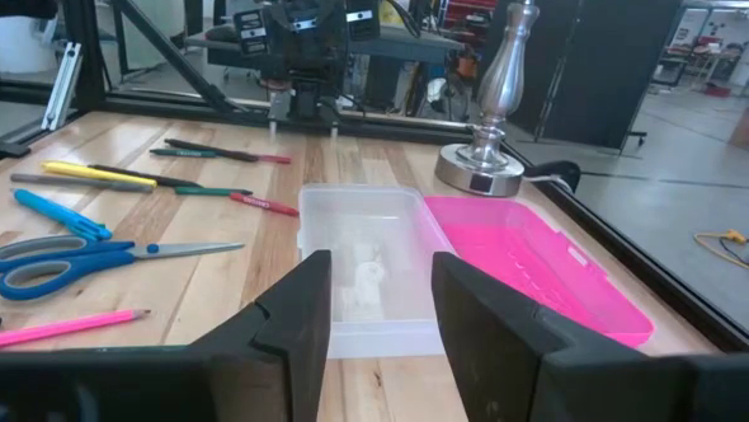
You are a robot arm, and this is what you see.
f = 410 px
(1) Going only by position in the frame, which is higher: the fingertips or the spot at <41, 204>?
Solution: the spot at <41, 204>
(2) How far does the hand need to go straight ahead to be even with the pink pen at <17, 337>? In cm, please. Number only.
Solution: 11.9
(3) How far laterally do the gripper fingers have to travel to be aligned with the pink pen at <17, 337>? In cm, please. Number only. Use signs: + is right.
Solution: -22.3
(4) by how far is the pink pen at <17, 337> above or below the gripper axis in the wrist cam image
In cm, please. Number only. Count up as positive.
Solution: -12.2
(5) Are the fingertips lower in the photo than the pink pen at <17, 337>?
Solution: no
